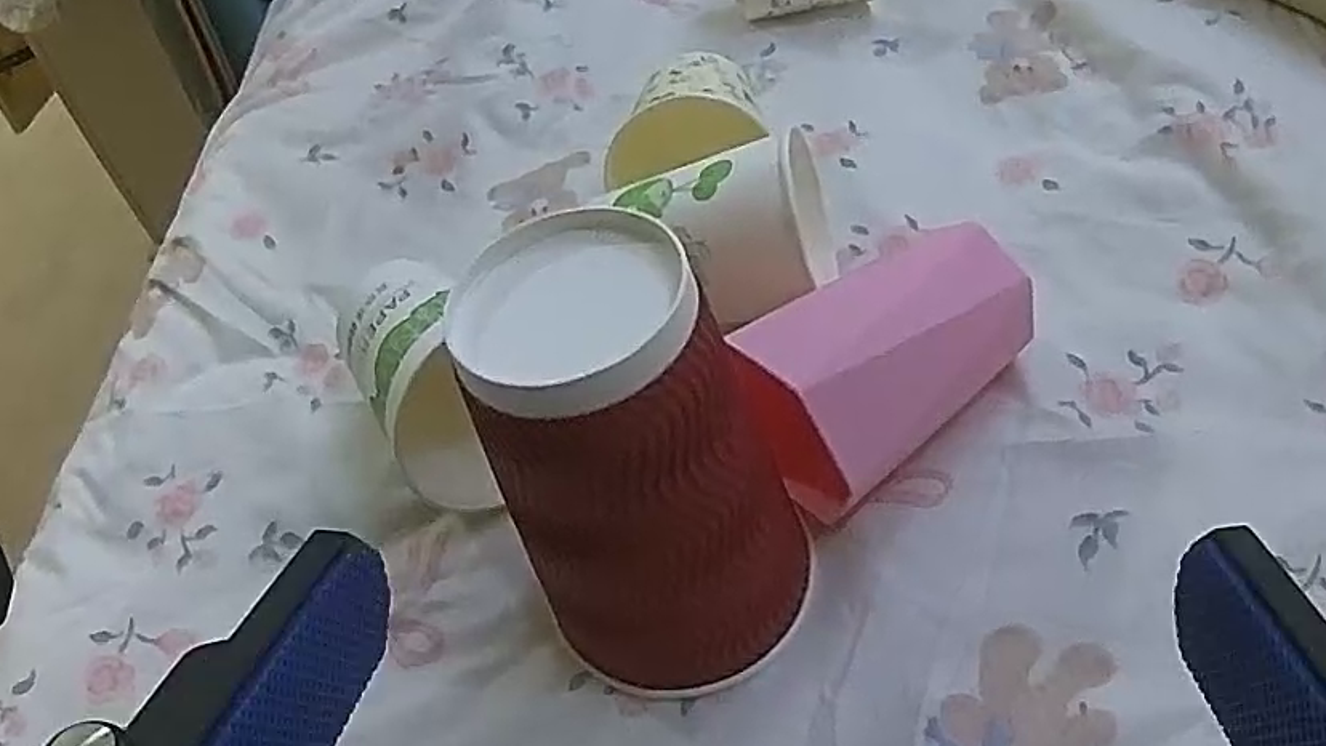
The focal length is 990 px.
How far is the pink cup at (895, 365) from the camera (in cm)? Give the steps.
Real size ≈ 5.6 cm
Opposite edges: (838, 277), (939, 431)
Size in pixels = sqrt((939 - 838)^2 + (431 - 277)^2) = 184 px
Distance from the camera = focal length * real size / size in pixels = 990 * 5.6 / 184 = 30.1 cm
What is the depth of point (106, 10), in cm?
75.3
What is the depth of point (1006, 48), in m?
0.476
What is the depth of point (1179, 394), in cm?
31.5
